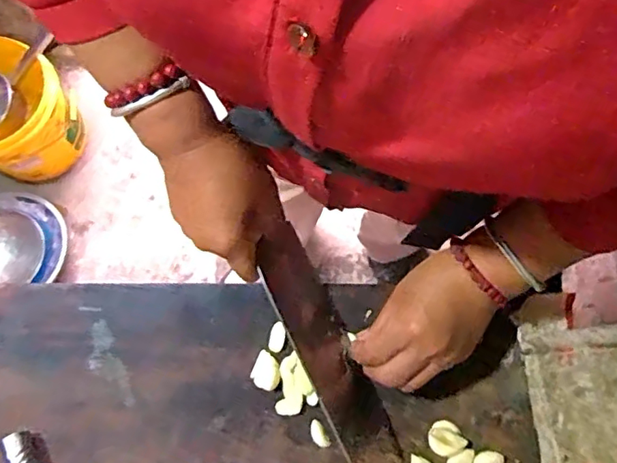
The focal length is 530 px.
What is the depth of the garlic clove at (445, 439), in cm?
45.0
